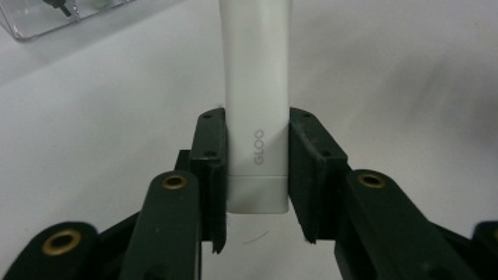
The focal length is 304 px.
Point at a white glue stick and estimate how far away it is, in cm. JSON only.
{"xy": [255, 77], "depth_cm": 7.7}
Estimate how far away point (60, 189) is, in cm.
14.7
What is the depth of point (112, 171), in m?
0.157
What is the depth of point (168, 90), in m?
0.198
